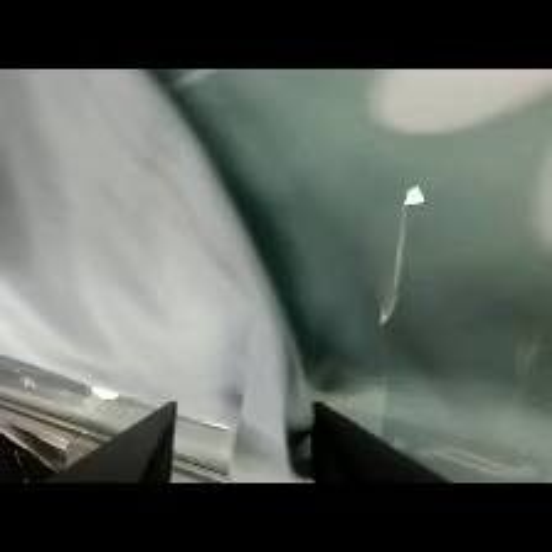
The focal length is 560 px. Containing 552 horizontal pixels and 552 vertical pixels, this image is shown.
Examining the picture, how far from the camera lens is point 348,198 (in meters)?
0.11

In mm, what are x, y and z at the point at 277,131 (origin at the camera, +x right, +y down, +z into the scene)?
(7, -32, 104)

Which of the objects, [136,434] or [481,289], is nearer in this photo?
[481,289]

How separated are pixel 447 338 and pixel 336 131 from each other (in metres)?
0.06

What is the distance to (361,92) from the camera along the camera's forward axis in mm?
95

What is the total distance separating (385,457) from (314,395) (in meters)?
0.04

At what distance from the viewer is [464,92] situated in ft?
0.28

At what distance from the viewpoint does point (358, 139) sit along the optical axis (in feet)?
0.32

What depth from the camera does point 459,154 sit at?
95 mm

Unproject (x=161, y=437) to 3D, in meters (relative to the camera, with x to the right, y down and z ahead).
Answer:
(-0.023, 0.038, 0.164)

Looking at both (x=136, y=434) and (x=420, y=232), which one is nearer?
(x=420, y=232)

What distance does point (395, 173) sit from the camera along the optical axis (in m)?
0.10

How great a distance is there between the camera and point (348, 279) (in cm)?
12.7

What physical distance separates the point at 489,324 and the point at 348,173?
0.146 feet

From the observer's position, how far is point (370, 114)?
0.10m

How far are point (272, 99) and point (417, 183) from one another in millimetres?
29

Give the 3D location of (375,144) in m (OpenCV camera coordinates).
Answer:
(0.023, -0.028, 0.097)

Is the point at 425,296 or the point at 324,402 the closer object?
the point at 425,296

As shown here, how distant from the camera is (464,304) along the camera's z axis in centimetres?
11.7
